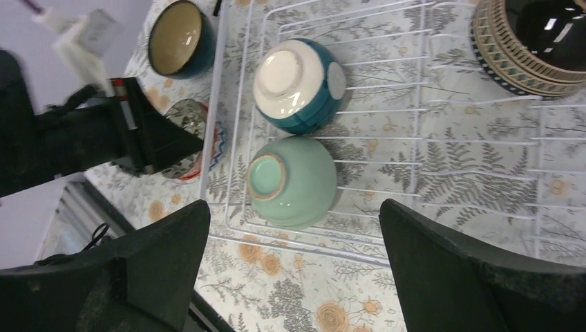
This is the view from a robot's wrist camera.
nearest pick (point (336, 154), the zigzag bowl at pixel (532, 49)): the zigzag bowl at pixel (532, 49)
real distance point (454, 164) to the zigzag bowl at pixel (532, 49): 13.6 cm
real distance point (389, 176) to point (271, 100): 16.2 cm
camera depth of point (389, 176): 35.2 cm
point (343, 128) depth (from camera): 38.6 cm
